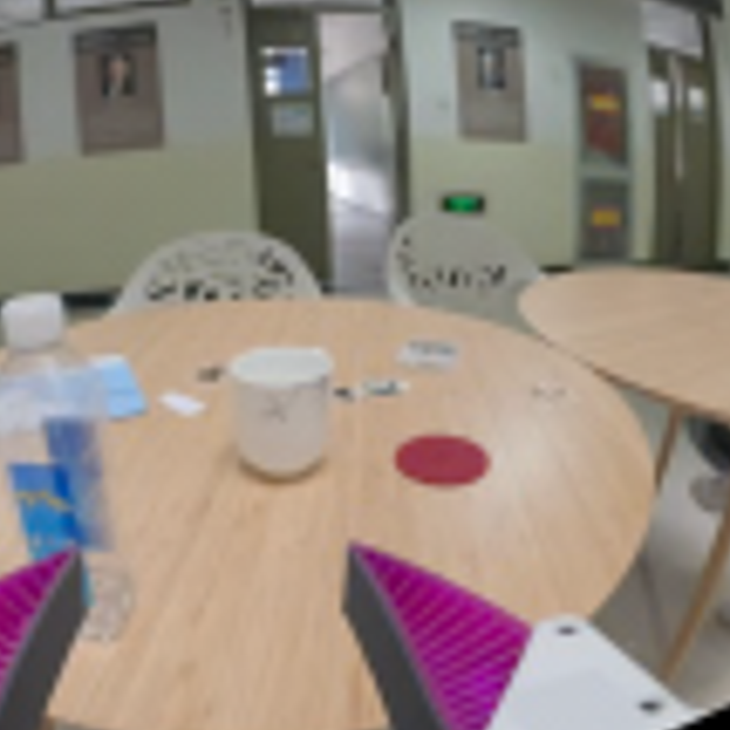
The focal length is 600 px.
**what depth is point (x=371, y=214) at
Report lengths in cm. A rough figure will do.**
Maybe 440cm.

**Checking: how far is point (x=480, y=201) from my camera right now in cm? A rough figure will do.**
Somewhere near 440cm.

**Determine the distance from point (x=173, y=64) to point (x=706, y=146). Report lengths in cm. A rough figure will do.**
I get 481cm.

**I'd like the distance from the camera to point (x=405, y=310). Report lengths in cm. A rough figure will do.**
I'd estimate 105cm.

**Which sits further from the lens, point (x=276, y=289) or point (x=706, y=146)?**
That would be point (x=706, y=146).

